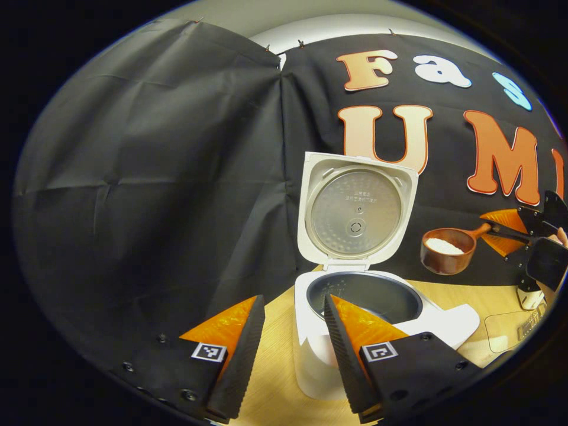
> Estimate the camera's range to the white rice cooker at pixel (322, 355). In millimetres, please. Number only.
108
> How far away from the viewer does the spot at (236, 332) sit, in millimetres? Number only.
86
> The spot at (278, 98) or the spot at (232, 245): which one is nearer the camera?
spot at (232, 245)
